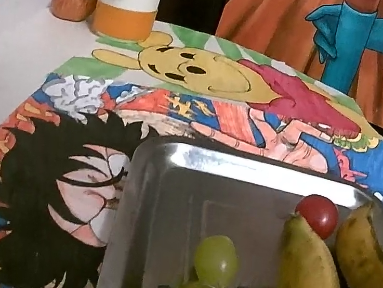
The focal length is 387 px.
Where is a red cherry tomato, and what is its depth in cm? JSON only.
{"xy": [319, 213], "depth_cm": 24.4}
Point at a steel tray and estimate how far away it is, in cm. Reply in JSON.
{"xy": [179, 175], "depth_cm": 26.9}
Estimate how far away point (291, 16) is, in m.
0.680
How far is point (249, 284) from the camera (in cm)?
20.9
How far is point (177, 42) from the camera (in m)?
0.492
